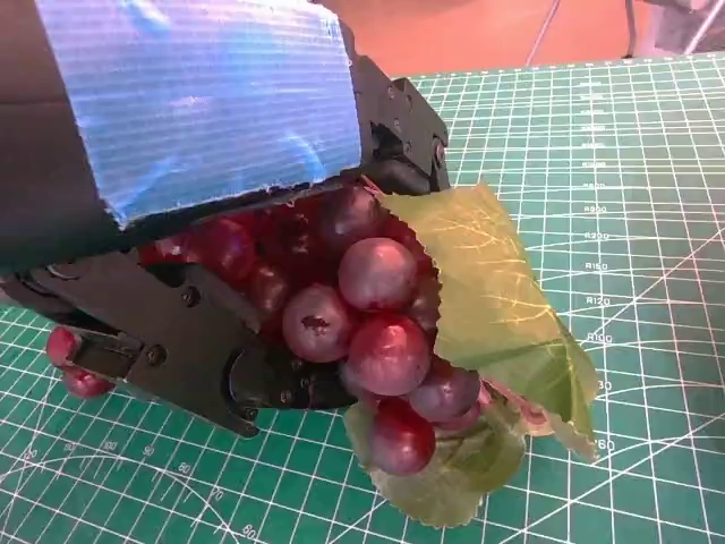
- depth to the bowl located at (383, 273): bowl not visible
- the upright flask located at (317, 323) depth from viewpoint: upright flask not visible
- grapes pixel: (363, 312)
